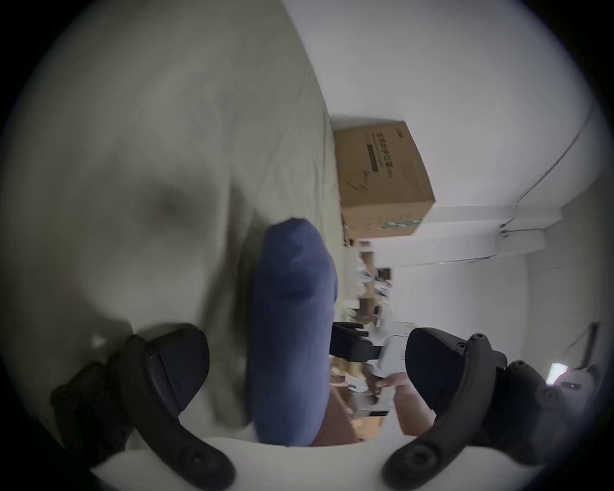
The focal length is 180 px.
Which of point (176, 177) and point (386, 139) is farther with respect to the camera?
point (386, 139)

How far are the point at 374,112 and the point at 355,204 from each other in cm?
62.2

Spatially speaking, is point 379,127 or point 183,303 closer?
point 183,303

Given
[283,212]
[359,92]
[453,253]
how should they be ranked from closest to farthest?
[283,212]
[359,92]
[453,253]

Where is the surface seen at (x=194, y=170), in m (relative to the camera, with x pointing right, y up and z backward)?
(-0.063, 0.042, -0.083)

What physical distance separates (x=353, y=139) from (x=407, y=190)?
46.2 cm

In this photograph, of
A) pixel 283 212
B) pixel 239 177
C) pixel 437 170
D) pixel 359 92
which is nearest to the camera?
pixel 239 177

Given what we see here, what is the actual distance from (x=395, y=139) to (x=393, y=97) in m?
0.261

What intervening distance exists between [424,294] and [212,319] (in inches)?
138.37

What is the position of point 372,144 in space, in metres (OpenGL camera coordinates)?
(0.381, 0.592, -0.911)

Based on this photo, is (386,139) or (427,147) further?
(427,147)

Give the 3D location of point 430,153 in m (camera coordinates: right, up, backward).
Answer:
(0.977, 0.732, -1.100)

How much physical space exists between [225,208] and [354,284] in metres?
0.775

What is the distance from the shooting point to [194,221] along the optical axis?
0.285 feet

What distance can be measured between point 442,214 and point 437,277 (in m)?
1.334

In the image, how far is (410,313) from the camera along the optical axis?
108.15 inches

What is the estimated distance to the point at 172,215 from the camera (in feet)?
0.239

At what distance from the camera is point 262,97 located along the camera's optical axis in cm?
15.2

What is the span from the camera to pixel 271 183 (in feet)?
0.580

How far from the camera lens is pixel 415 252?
9.443 feet

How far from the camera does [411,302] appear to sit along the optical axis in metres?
2.786

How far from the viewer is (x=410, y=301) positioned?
2.798 meters

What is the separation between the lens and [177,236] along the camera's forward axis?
0.076 meters
